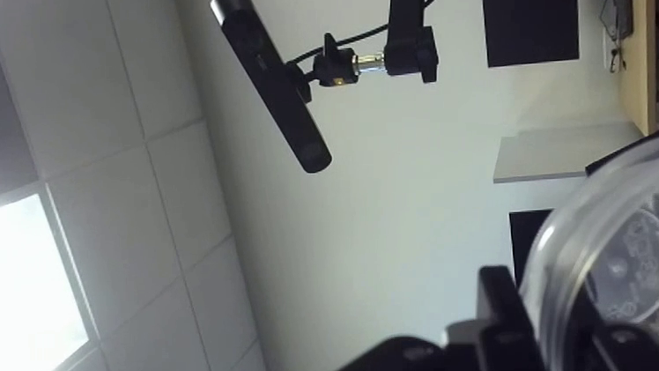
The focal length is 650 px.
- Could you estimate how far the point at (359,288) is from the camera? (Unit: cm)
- around 340.0cm
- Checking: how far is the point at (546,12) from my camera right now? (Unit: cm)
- around 243.3cm
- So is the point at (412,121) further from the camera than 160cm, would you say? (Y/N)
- Y
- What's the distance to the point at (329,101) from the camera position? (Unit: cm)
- around 316.1cm
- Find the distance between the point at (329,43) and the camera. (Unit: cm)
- around 52.9cm
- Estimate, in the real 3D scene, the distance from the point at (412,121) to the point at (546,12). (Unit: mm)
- around 827mm
